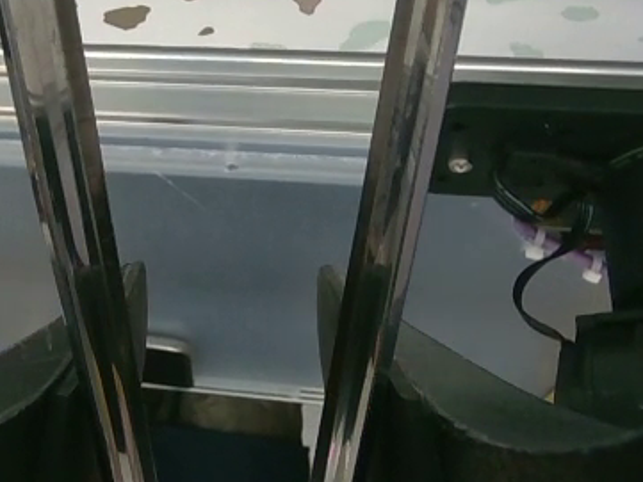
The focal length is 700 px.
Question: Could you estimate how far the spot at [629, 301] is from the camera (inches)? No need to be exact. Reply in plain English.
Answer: Around 10 inches.

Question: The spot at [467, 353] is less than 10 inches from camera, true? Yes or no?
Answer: no

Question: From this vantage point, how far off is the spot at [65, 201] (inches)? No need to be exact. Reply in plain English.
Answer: It's about 3 inches away.

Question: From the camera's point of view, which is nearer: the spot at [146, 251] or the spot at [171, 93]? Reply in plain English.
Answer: The spot at [171, 93], I think.

